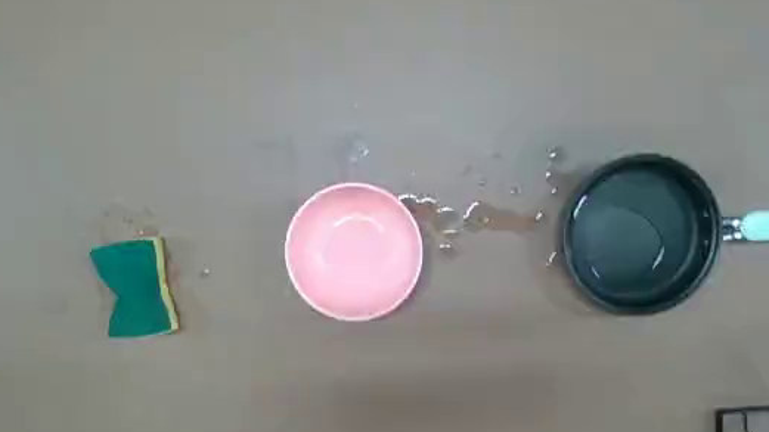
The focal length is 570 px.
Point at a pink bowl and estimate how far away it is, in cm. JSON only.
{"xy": [354, 239], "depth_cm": 59.3}
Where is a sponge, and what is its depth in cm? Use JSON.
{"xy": [132, 266], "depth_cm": 59.6}
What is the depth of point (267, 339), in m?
0.624
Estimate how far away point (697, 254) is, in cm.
59.4
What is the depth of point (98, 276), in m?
0.615
